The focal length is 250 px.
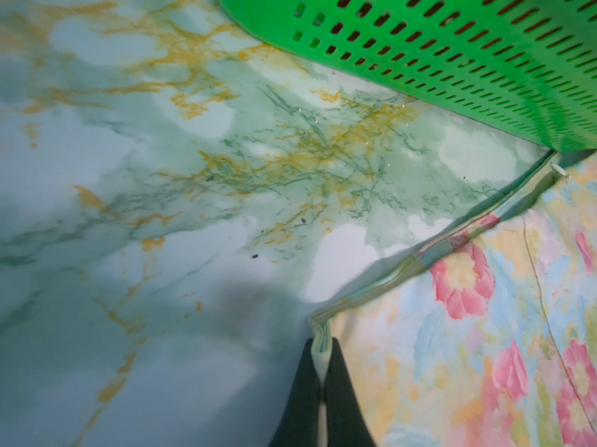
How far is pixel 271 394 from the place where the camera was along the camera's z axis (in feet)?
0.323

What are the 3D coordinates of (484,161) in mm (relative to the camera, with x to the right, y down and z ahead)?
(136, -43, 171)

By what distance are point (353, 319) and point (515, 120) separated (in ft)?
0.536

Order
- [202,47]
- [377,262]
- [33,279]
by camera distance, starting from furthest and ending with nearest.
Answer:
[377,262] > [202,47] > [33,279]

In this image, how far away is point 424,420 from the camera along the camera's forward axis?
0.372ft

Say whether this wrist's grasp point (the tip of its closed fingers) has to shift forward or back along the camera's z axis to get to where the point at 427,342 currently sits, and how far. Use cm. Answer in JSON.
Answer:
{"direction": "forward", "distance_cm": 2.2}

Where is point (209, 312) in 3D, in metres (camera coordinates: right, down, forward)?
(-0.031, 0.029, 0.094)

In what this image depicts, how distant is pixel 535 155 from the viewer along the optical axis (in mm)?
201

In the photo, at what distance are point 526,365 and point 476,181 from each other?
0.111 m

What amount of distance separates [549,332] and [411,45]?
19.4 cm

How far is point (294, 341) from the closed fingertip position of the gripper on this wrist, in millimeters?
11

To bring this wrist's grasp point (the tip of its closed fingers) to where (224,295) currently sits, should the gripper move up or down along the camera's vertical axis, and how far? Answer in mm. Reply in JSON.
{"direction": "up", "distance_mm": 21}

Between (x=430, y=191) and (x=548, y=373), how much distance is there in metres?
0.137

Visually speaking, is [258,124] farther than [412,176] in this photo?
No

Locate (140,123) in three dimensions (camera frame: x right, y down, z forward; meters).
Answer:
(-0.056, -0.034, 0.092)

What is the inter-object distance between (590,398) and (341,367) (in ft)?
0.753

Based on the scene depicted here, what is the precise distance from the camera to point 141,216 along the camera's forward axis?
0.090 m

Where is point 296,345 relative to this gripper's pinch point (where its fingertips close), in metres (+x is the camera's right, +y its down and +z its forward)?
(-0.008, 0.001, 0.007)

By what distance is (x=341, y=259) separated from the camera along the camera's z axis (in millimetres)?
117

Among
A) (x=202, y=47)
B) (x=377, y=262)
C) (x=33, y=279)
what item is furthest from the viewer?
(x=377, y=262)

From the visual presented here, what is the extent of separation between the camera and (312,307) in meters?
0.109

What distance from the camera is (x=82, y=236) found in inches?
3.28

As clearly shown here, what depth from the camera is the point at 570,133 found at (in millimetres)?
160

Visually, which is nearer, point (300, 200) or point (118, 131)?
point (118, 131)

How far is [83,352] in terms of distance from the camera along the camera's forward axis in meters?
0.081

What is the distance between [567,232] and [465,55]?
173mm
